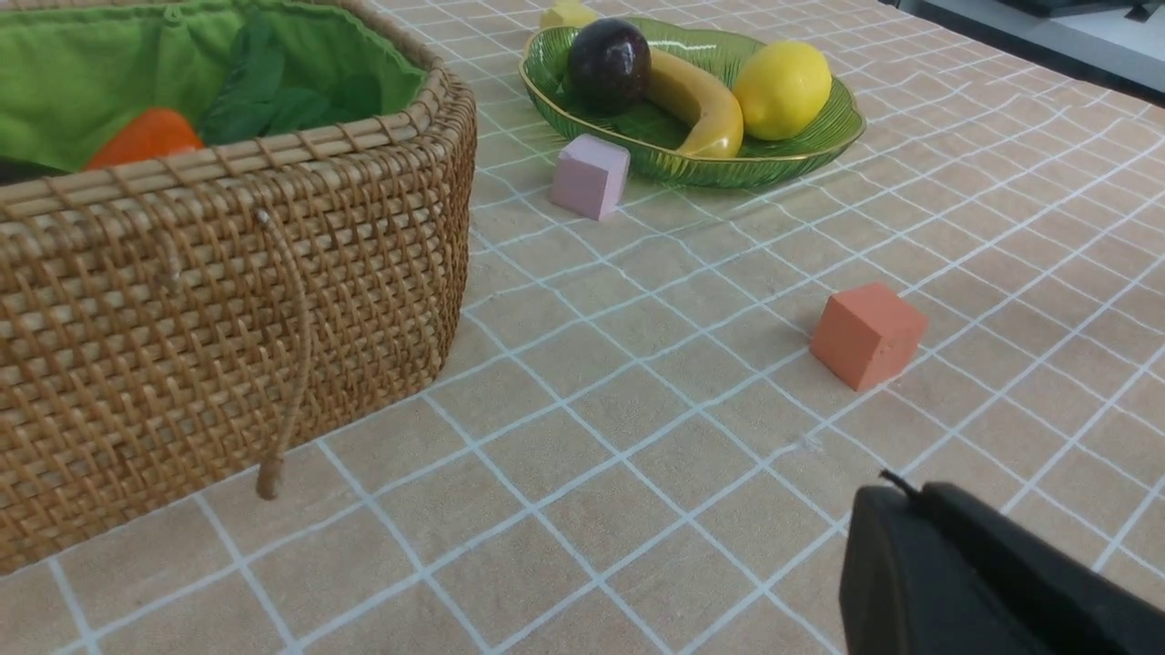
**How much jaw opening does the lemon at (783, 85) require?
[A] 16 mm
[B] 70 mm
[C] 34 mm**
B

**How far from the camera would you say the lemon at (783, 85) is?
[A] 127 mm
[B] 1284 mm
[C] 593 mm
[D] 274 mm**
C

